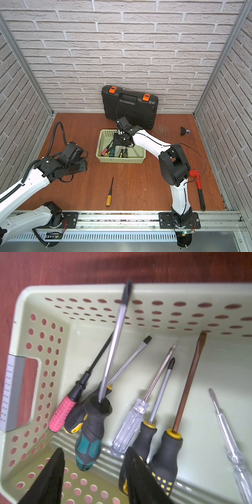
Q1. Estimate, in the real 3D scene, the distance from point (41, 333) to point (150, 404). [centimeters]
A1. 15.2 cm

Q2. Is point (80, 481) at a shallower depth than point (41, 333)?
A2. no

Q3. Please give distance of point (184, 396) from point (168, 320). [centimeters]
A3. 7.4 cm

Q4. Tell me the distance from the viewpoint to point (184, 396). [centimeters]
A4. 16.2 cm

